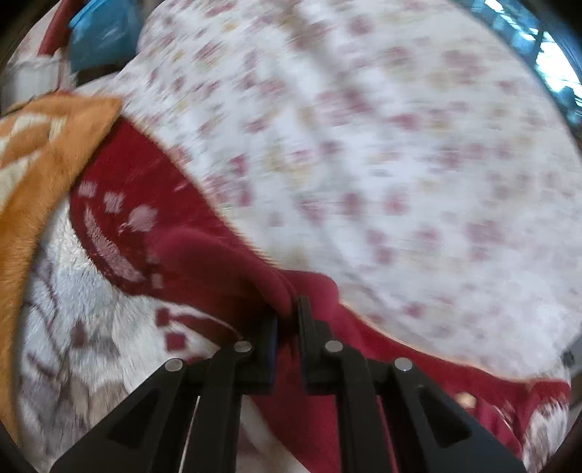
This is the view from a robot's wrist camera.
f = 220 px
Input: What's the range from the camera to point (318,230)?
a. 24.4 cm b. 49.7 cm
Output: a
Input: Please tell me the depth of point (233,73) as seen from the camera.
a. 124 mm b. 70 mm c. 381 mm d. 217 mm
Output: d
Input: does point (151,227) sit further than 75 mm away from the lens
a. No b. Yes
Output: b
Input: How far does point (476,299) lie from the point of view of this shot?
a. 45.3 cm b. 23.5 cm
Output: b
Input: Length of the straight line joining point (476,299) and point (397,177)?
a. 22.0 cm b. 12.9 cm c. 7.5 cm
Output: a
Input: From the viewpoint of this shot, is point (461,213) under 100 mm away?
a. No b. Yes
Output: a
